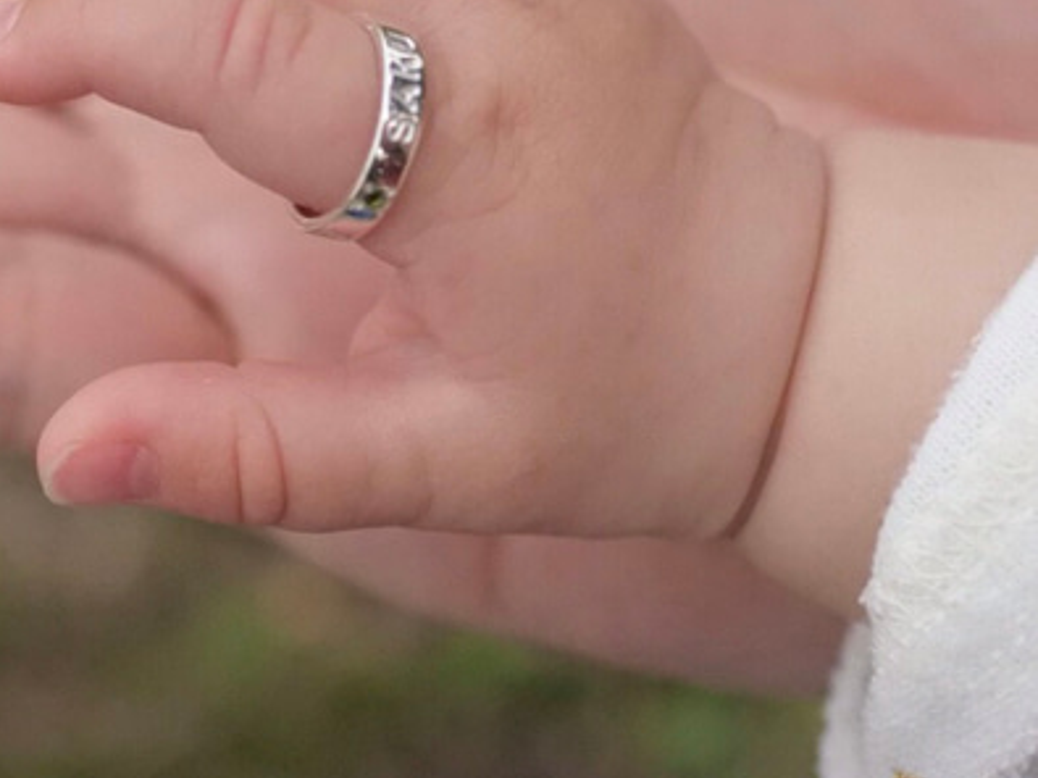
The silver ring at pixel (384, 140) lies at roughly 176mm from the camera.
Along the camera's viewing axis, the spot at (879, 264) is 190mm out.
distance from the spot at (879, 264) to the silver ring at pixel (384, 140) is roughly 38mm
The spot at (90, 127) is at a depth of 234mm.
From the viewpoint of this photo, the spot at (119, 406) is 176mm away.
Between the spot at (647, 308) and the spot at (90, 127), the distance is 64mm.
The distance from the camera to the spot at (647, 308) comes out to 185mm.
